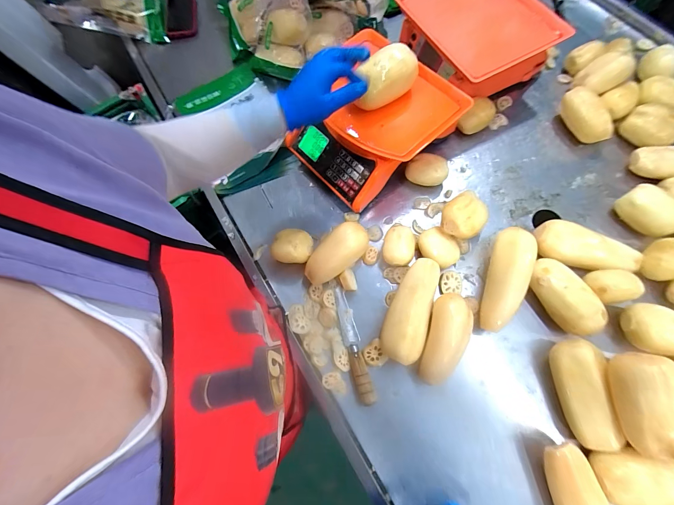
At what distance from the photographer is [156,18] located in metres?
0.797

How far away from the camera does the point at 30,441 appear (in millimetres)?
146

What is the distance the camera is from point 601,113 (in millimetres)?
595

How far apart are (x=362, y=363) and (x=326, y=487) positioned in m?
0.977

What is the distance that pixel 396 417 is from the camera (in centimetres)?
49.5

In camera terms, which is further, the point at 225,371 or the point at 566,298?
the point at 566,298

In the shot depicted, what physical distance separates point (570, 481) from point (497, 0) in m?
0.866

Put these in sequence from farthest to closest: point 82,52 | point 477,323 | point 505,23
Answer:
point 82,52
point 505,23
point 477,323

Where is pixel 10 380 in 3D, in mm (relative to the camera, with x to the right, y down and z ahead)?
(-159, 63, 145)

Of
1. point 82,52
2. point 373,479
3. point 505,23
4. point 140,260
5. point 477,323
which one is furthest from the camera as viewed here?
point 82,52

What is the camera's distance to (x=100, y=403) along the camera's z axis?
0.177 metres

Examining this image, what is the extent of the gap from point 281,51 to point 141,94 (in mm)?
383

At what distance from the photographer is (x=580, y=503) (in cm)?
40.2

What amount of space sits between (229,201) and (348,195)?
26.2cm

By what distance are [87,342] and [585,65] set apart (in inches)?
39.20

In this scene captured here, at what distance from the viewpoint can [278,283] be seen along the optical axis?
0.585 meters

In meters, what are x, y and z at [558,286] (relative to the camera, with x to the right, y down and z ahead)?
(0.363, 0.056, 0.490)

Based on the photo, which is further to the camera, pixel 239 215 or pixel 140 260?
pixel 239 215

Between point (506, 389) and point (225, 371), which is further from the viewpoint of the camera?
point (506, 389)

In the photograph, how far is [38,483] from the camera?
0.471ft

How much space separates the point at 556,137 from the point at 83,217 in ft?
2.748

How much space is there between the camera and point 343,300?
1.838 ft

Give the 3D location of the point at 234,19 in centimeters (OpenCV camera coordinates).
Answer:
(-26.8, -60.8, 77.6)
